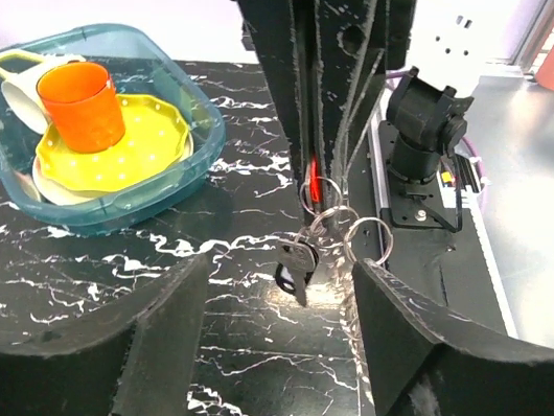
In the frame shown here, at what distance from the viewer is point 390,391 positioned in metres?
0.096

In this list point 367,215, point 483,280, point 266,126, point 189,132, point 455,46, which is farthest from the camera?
point 266,126

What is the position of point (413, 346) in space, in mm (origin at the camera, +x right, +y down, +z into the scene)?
(26, 27, 77)

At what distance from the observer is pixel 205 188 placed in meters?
0.544

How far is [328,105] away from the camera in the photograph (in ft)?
0.483

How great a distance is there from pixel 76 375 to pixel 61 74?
0.558m

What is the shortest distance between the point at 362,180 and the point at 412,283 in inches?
6.72

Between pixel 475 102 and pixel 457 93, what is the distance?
0.288 m

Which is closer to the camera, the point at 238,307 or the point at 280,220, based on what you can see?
the point at 238,307

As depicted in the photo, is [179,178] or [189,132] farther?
[189,132]

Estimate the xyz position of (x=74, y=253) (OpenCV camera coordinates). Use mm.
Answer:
(-236, 53, 477)

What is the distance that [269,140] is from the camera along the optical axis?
23.90 inches

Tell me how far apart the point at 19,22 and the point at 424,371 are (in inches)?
36.28

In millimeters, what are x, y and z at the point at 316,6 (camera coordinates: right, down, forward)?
(12, -63, 128)

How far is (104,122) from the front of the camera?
0.528m

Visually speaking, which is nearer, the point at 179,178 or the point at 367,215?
the point at 179,178

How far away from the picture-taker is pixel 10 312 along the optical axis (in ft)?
1.413

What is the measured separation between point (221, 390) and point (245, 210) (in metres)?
0.220

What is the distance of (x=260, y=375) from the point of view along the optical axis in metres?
0.394

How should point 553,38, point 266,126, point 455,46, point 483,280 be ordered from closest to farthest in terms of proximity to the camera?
point 455,46
point 483,280
point 266,126
point 553,38

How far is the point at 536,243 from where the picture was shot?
1.631ft

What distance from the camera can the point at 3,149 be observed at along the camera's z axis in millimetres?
473

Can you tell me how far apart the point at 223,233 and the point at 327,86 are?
1.223 ft
